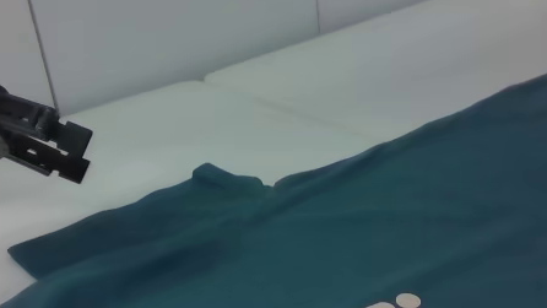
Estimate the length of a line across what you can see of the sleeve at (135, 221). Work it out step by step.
Actual size: about 19.2 cm
Endpoints: (23, 267), (248, 177)
Size in the image = sqrt((248 - 23)^2 + (267 - 177)^2) = 242 px
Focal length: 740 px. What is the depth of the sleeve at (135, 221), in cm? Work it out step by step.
Depth = focal length * actual size / size in the image = 740 * 19.2 / 242 = 58.7 cm
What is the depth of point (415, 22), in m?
1.01
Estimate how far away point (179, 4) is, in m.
0.93
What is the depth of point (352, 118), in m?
0.72
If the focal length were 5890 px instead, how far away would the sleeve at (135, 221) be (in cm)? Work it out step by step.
Depth = focal length * actual size / size in the image = 5890 * 19.2 / 242 = 467.3 cm
